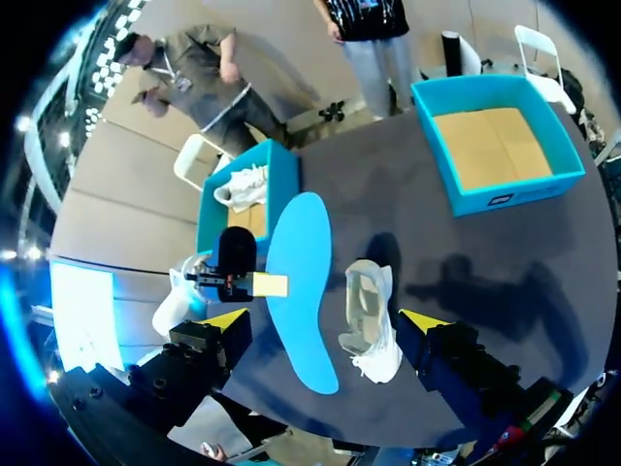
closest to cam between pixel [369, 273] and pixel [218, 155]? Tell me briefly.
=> It looks like pixel [369, 273] is nearer.
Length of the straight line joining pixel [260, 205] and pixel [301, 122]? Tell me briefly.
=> 1442 mm or so.
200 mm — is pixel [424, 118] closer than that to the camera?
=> no
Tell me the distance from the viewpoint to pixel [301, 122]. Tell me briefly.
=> It's roughly 1730 mm from the lens.
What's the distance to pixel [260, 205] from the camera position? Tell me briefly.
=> Maybe 685 mm.
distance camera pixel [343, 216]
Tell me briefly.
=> The camera is 533 mm from pixel [343, 216].
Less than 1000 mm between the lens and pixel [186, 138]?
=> no
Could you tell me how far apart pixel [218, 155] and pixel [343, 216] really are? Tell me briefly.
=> I'd say 2516 mm.
